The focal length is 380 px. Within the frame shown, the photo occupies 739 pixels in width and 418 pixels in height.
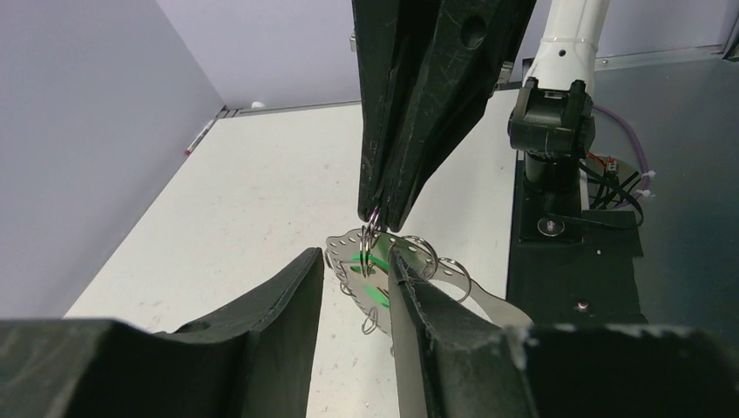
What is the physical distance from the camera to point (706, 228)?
40.7cm

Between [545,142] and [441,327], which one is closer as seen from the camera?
[441,327]

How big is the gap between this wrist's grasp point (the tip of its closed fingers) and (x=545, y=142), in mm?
332

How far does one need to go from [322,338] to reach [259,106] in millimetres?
684

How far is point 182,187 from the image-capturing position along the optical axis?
0.79 m

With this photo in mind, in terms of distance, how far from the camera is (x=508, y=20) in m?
0.13

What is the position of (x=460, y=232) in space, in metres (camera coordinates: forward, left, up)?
(0.500, -0.123, -0.025)

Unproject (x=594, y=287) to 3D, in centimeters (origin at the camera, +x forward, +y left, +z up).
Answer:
(40.0, -24.3, -7.9)

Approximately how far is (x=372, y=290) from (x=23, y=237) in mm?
725

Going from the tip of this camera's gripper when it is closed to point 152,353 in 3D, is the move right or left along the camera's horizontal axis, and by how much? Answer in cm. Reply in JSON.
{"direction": "left", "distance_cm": 1.8}

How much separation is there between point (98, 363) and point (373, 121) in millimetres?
123

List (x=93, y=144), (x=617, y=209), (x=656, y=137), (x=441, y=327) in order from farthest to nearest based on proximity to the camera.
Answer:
(x=93, y=144) > (x=656, y=137) > (x=617, y=209) > (x=441, y=327)

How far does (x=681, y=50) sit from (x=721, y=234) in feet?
1.19

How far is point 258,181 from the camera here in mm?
717

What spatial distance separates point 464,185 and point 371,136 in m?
0.43

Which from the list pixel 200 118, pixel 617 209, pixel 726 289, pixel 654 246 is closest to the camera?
pixel 726 289

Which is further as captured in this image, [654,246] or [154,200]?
[154,200]

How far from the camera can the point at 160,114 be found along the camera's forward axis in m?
0.84

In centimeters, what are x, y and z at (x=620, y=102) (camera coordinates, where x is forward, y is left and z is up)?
(56.4, -38.2, 16.9)

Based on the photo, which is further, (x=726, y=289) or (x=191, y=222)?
(x=191, y=222)

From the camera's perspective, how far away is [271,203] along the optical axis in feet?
2.17

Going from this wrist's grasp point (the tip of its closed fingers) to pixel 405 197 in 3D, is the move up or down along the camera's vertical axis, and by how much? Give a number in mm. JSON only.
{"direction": "up", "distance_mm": 23}

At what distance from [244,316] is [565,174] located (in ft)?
1.53

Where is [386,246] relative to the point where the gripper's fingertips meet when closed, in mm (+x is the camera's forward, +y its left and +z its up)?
(9, -13, 3)

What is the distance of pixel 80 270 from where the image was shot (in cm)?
69.9

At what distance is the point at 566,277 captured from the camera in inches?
16.39

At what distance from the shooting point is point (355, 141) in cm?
70.1
